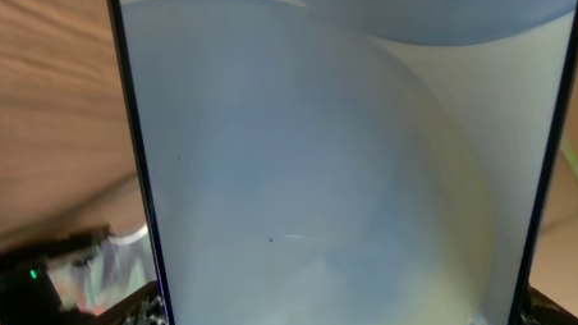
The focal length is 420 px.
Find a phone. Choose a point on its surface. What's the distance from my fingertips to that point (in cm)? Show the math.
Where the fingertips would meet: at (343, 302), depth: about 9.5 cm
Phone: at (348, 54), depth: about 6.7 cm
Ahead = object depth - fingertip depth = 6.7 - 9.5 = -2.8 cm
Right of the fingertips: about 0.1 cm
Down from the fingertips: about -5.0 cm
Total distance = sqrt(ahead^2 + right^2 + down^2) = sqrt((-2.8)^2 + 0.1^2 + (-5.0)^2) = 5.7 cm
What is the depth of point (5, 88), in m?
0.23
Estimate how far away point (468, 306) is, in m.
0.08
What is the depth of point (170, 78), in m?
0.07
